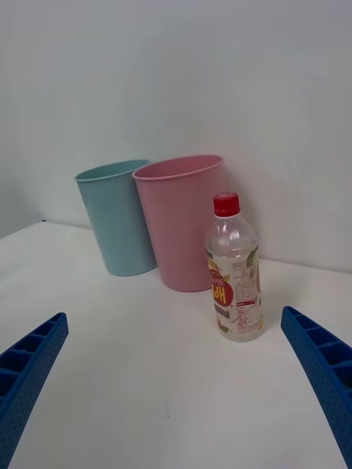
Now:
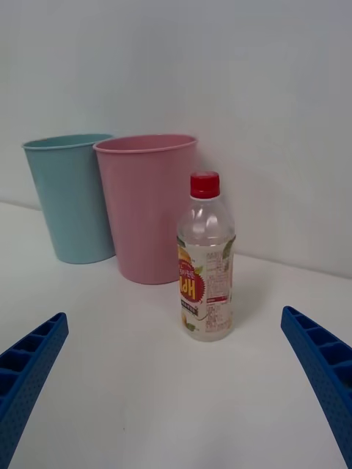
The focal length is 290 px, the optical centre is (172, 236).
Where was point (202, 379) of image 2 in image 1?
[235, 374]
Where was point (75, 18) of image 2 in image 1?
[112, 65]
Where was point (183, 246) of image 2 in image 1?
[212, 258]
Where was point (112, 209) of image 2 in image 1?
[151, 227]
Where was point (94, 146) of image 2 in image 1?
[133, 175]
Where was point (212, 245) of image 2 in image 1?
[237, 255]
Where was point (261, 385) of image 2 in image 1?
[289, 379]
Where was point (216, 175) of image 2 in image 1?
[235, 195]
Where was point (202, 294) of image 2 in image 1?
[231, 299]
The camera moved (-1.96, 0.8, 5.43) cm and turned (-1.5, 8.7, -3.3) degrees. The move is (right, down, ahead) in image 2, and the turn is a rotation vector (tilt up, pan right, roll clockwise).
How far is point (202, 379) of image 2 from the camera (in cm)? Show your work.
Match in image 1: (235, 374)
Lens distortion: small
Without the rotation = (235, 374) rotated by (1.5, -8.7, 3.3) degrees = (182, 364)
Disparity in x = 182 - 202 = -20 px
Pixels from centre = 182 - 172 = 10 px
Depth = (focal length * move right - pixels from centre * move ahead) / disparity = (290 * (-1.96) - 10 * 5.43) / (-20) = (-568.4 - 54.3) / (-20) = -622.7 / (-20) = 31.1 cm
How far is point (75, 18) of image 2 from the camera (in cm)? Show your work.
Match in image 1: (112, 65)
Lens distortion: too large to triangulate
Depth by eye ~ 52.5 cm
